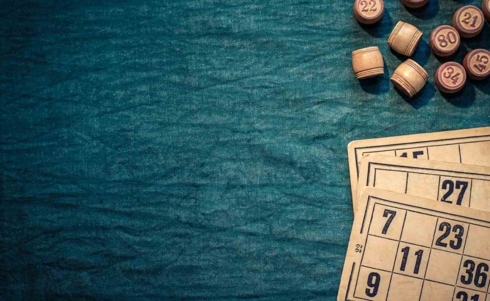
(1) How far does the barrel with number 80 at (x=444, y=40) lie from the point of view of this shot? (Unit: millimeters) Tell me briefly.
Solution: From the viewpoint of this photo, the barrel with number 80 at (x=444, y=40) is 426 millimeters away.
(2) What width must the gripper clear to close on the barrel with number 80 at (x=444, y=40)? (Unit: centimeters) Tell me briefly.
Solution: The real width of the barrel with number 80 at (x=444, y=40) is roughly 2 centimeters.
